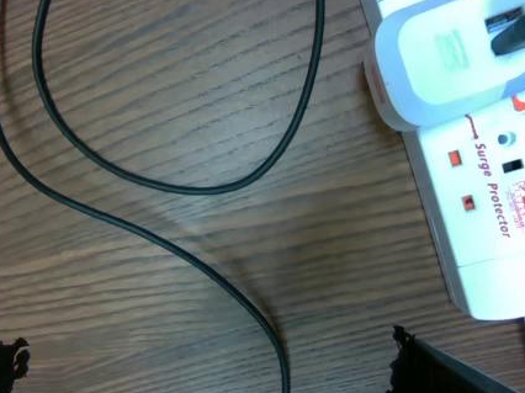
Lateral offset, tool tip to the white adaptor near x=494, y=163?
Right by 13.4 centimetres.
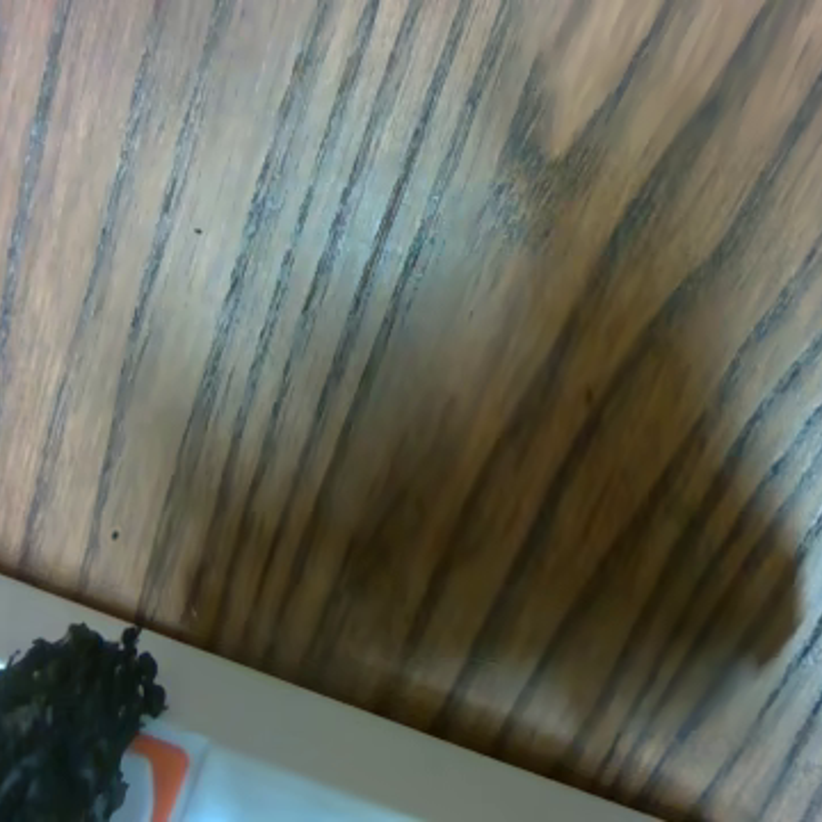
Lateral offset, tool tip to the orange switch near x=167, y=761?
Left by 4.4 centimetres.
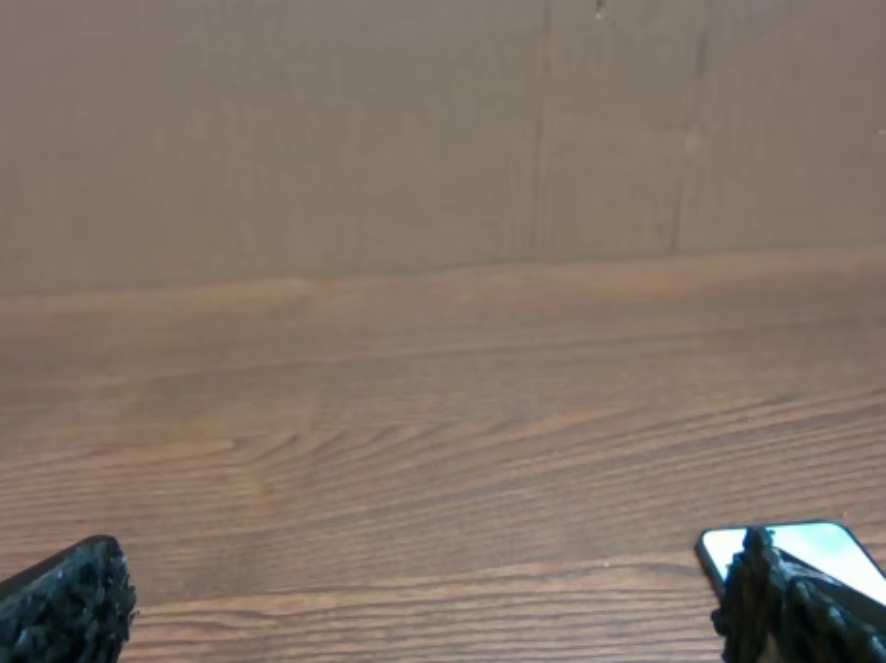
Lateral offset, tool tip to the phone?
Right by 18.3 centimetres.
